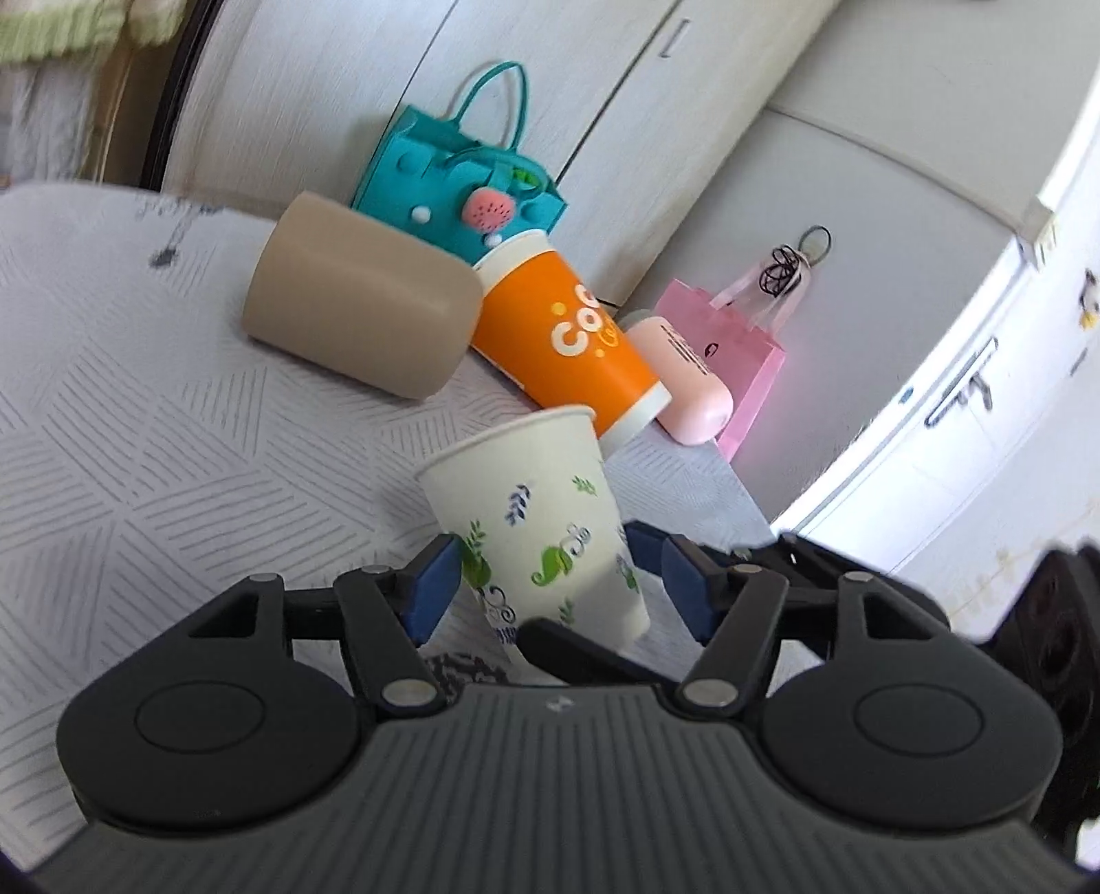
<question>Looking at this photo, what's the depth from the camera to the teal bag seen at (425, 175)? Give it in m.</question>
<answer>0.63m</answer>
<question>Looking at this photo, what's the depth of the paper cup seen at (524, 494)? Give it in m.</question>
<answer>0.15m</answer>
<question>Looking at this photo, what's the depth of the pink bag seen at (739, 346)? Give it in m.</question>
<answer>0.88m</answer>
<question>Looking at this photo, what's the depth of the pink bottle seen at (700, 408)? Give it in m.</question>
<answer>0.38m</answer>
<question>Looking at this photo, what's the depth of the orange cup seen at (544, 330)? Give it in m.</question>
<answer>0.29m</answer>
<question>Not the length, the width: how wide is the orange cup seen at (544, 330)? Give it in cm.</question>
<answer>7cm</answer>
